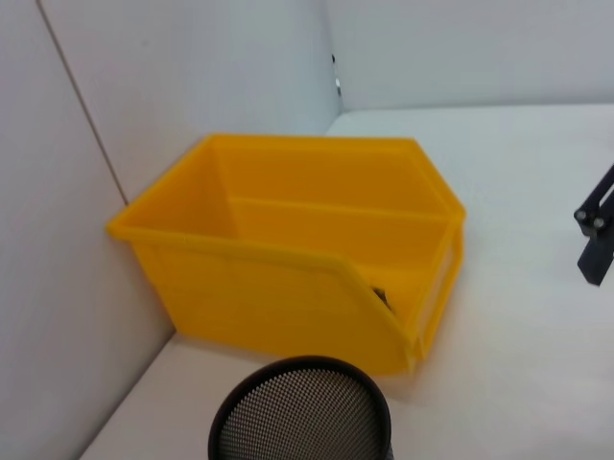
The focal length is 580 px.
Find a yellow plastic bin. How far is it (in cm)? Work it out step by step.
Pixel: (250, 283)
Opposite edges: (130, 206), (456, 269)
Apparent size = sqrt((456 - 130)^2 + (269 - 206)^2) = 332 px
Physical size: about 24.3 cm
Depth = focal length * physical size / apparent size = 580 * 24.3 / 332 = 42.5 cm
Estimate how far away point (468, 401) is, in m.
0.378
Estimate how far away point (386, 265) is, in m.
0.486
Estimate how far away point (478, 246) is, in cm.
49.9
